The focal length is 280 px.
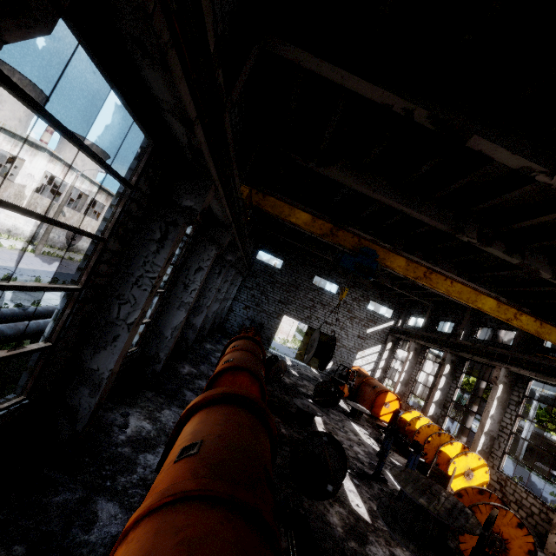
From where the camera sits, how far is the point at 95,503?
508cm

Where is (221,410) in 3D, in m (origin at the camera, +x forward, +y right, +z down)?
(5.93, -1.21, 2.83)

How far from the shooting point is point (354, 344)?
28.8m

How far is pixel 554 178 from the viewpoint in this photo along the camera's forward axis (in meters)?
6.75

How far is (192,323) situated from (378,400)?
1448 centimetres

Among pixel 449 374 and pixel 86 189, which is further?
pixel 86 189

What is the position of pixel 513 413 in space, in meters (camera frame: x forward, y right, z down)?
(14.92, 12.66, 7.30)

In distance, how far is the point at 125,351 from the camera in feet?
19.3

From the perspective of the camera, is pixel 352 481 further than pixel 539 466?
No

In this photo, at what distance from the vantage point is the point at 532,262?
11.2 m

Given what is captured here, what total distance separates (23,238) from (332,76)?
3707 centimetres

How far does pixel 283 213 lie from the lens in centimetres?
1201

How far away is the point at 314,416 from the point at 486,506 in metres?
6.57

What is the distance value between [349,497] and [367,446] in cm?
564

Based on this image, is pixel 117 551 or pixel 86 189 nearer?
pixel 117 551

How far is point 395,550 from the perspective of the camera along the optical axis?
23.9 ft

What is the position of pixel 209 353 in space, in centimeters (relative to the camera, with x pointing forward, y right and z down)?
(1772, -435, 479)

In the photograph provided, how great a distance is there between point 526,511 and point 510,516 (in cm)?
768

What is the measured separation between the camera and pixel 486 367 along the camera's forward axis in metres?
18.9

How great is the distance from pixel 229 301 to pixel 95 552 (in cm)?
2358

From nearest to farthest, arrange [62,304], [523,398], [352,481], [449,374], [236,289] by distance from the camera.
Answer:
[62,304], [352,481], [523,398], [449,374], [236,289]

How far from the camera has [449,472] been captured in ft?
40.1

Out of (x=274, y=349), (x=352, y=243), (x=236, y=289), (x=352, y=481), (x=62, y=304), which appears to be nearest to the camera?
(x=62, y=304)
